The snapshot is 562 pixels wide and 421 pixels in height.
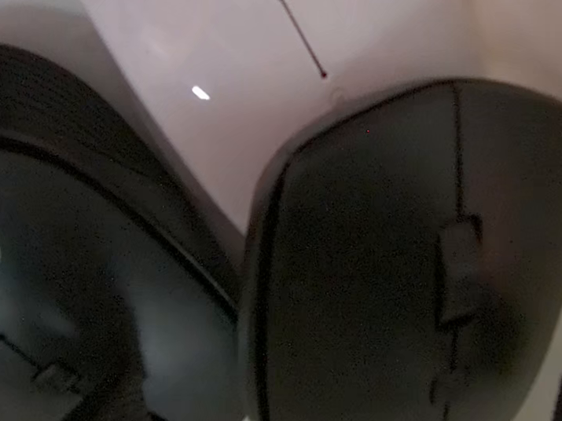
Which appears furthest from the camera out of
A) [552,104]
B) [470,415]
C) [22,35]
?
[22,35]

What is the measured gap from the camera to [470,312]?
7.7 centimetres

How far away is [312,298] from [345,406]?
0.79 inches

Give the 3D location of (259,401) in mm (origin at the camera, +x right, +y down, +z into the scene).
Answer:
(-2, 25, 85)

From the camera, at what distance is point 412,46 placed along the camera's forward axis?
0.08m

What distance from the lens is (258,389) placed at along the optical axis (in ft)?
0.27

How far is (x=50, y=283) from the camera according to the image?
9.9 centimetres

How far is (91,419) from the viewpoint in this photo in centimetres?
9.5

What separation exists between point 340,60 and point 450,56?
0.02 m

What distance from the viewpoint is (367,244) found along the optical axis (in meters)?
0.07

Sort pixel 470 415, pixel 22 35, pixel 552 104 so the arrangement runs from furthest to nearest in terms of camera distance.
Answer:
pixel 22 35, pixel 470 415, pixel 552 104

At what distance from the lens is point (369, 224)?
0.07 m

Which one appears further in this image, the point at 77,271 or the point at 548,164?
the point at 77,271

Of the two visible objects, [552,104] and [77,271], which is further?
[77,271]

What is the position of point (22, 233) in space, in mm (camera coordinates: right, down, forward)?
(-42, 2, 95)

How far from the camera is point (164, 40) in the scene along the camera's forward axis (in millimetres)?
84

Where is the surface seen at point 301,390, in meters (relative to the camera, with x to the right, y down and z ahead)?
(0.004, 0.024, 0.083)

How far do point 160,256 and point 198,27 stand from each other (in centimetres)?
4.2

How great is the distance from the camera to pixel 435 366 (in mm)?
82

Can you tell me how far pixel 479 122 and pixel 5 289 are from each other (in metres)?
0.08

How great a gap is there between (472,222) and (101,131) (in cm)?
6.8

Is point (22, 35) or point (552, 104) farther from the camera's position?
point (22, 35)

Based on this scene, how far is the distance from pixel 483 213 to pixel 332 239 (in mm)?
21
